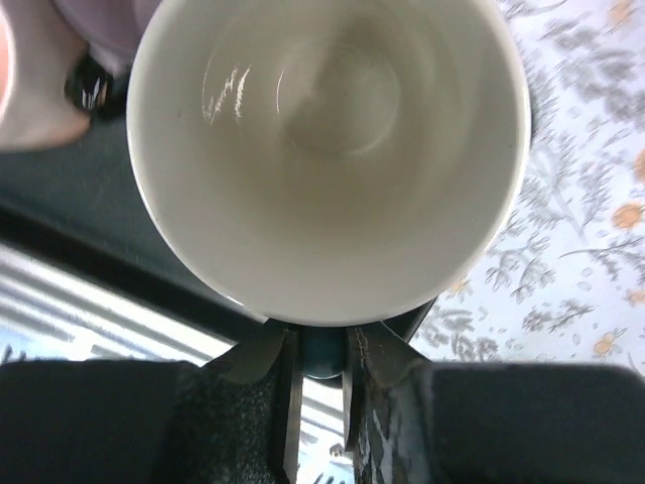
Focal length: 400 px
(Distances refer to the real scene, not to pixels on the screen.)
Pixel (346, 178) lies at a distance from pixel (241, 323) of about 0.189 meters.
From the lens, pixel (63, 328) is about 0.290 meters away.
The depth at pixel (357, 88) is 0.125 meters.
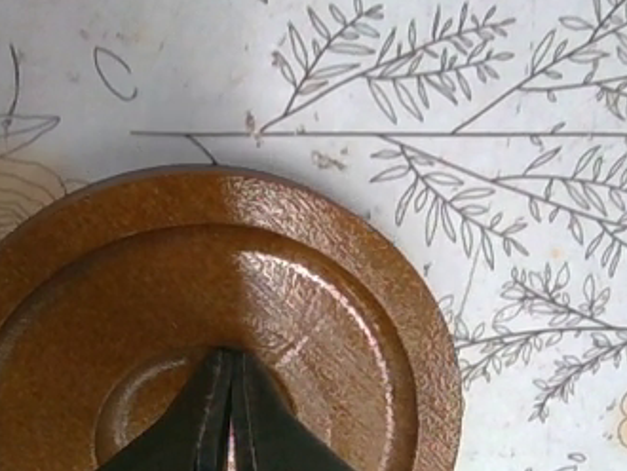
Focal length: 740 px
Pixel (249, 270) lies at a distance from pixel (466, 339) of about 0.055 meters.
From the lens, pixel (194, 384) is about 0.117 meters away.
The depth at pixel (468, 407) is 0.170 meters.
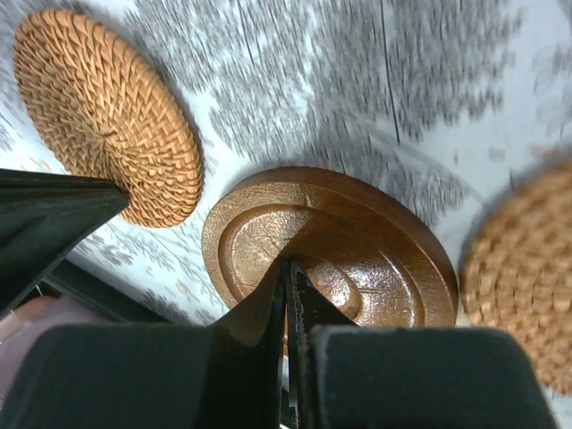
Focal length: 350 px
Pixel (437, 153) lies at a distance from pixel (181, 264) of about 0.149 meters.
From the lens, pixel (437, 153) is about 0.101 meters away.
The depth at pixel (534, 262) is 0.102 meters.
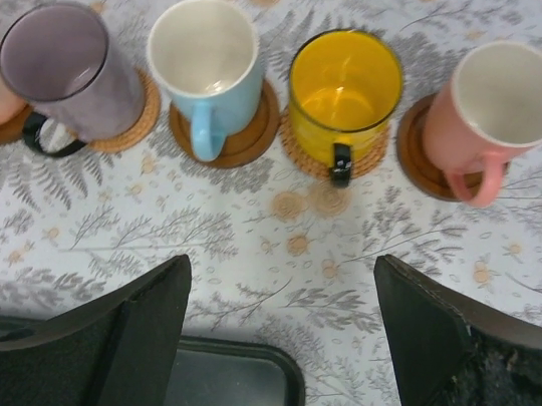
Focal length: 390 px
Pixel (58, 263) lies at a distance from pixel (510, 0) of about 0.533 meters.
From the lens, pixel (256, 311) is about 0.353 meters away.
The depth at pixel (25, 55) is 0.333 meters.
